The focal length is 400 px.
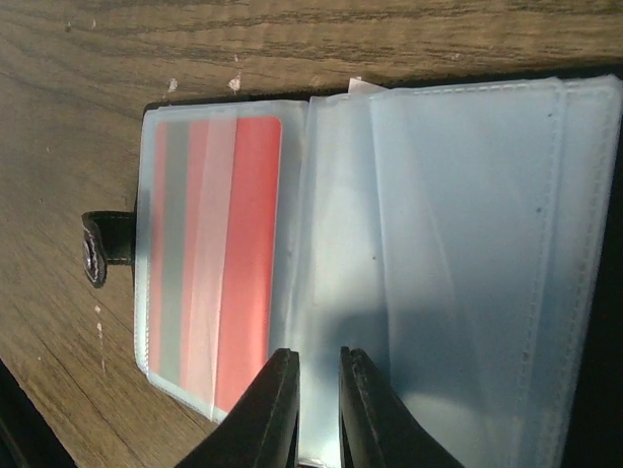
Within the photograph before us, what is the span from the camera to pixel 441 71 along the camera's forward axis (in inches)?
3.42

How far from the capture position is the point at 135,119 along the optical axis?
6.25 inches

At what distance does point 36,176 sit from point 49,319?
8.0 centimetres

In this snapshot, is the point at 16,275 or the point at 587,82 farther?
the point at 16,275

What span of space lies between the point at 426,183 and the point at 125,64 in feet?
0.47

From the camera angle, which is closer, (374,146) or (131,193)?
(374,146)

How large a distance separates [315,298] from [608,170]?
6.3 cm

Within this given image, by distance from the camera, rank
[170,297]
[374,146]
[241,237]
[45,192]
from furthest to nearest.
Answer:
[45,192] → [170,297] → [241,237] → [374,146]

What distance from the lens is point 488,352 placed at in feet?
0.24

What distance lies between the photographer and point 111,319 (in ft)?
0.58

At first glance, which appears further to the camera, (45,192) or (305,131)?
(45,192)

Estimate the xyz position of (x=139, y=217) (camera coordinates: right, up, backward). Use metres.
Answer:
(-0.062, 0.006, -0.142)

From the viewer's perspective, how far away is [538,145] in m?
0.07

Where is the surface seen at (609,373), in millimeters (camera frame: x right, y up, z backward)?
(53, -25, -70)

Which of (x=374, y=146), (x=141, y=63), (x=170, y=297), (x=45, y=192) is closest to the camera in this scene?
(x=374, y=146)

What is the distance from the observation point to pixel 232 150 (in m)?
0.11

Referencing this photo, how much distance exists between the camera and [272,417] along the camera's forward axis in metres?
0.06

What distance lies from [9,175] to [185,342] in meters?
0.20

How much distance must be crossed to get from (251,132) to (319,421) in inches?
3.02

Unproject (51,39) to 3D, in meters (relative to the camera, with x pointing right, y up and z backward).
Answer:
(-0.134, 0.100, -0.201)

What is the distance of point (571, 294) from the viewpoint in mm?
67

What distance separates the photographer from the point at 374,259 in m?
0.09

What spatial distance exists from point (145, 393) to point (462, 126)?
0.16 m
